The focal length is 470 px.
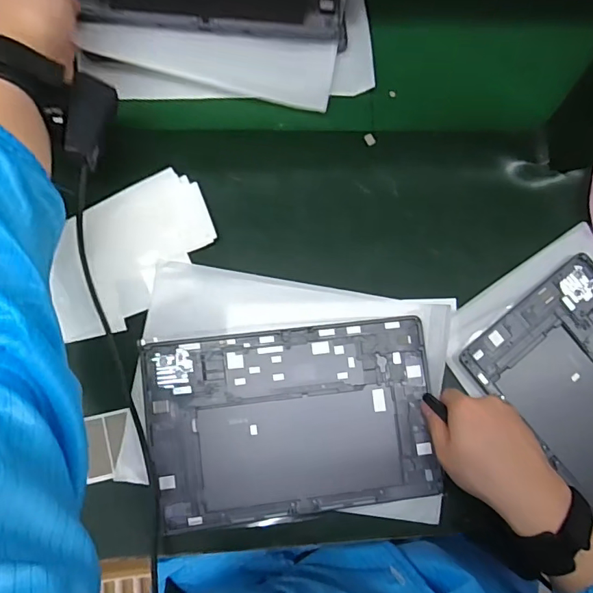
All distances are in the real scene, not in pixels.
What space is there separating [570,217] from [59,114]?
0.465 metres

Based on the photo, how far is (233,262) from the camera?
46.4cm

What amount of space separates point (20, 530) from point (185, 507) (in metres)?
0.203

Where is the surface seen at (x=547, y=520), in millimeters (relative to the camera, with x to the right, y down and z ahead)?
(181, 161, 294)

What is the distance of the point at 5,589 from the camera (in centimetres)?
19.2

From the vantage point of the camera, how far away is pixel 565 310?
42.6cm

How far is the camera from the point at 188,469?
0.415 meters

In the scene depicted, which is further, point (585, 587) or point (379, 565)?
point (379, 565)

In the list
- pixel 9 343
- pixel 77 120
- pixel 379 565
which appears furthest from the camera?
pixel 77 120

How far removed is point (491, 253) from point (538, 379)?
0.433 feet

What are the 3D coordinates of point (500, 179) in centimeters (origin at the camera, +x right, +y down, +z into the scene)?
(20.6, -11.7, 46.5)

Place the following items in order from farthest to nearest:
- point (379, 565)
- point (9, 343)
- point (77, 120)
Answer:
point (77, 120) → point (379, 565) → point (9, 343)

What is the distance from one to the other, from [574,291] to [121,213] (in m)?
0.440

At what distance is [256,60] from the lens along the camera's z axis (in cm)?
50.4

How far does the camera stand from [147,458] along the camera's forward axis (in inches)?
16.29

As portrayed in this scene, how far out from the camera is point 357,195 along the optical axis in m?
0.475

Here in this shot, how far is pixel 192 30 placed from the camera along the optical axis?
1.679ft

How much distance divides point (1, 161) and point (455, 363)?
370mm

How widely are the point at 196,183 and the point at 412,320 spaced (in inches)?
9.47

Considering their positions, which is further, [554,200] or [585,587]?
[554,200]

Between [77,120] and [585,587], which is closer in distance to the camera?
[585,587]

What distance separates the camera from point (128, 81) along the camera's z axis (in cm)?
51.7

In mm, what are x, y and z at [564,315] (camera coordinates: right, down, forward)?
(264, 17, 426)
